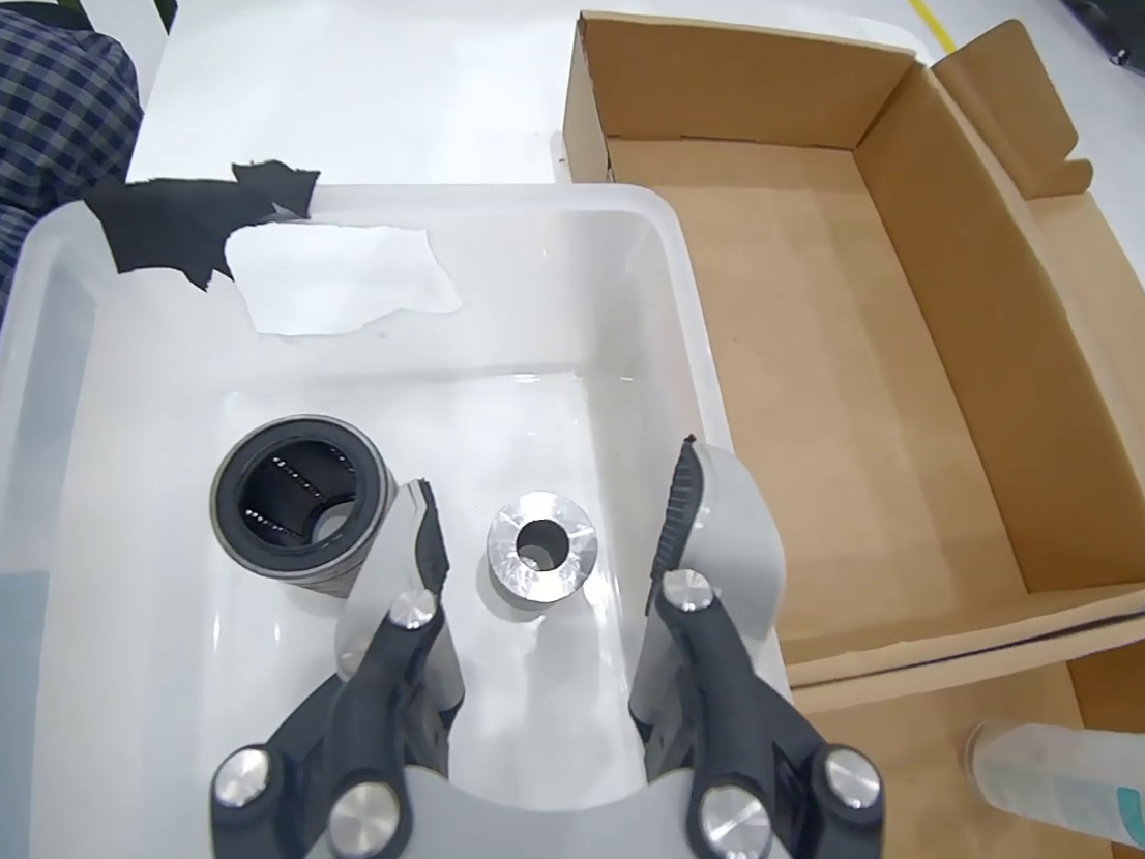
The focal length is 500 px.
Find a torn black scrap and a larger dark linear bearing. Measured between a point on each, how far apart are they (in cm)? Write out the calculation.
Torn black scrap: at (158, 223), depth ≈ 14.4 cm
Larger dark linear bearing: at (301, 496), depth ≈ 18.5 cm
Gap in the image plane ≈ 8.8 cm
Depth gap = 18.5 - 14.4 = 4.1 cm
Distance = √(gap in the image plane² + depth gap²) = √(8.8² + 4.1²) = 9.7 cm
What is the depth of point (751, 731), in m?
0.067
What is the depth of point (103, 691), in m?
0.161
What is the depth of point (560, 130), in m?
0.304
